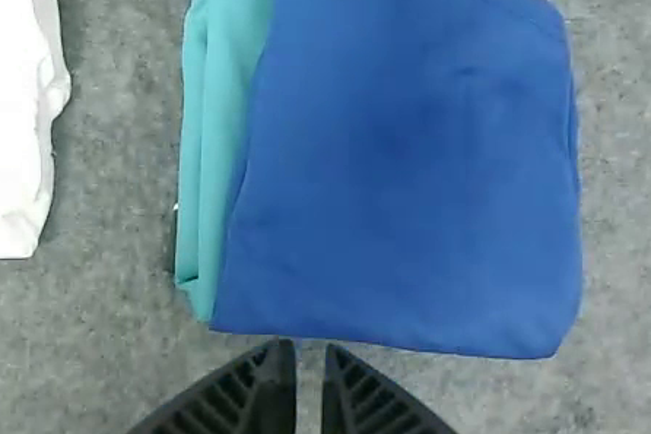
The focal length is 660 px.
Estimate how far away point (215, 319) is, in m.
0.27
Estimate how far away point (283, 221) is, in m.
0.26
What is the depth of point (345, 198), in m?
0.26
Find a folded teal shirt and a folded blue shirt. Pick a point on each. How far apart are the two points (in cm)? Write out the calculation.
Folded teal shirt: at (207, 122), depth ≈ 25.8 cm
Folded blue shirt: at (407, 136), depth ≈ 26.6 cm
Offset in the image plane ≈ 7.9 cm
Depth offset = 26.6 − 25.8 = 0.8 cm
Total distance = √(offset in the image plane² + depth offset²) = √(7.9² + 0.8²) = 7.9 cm
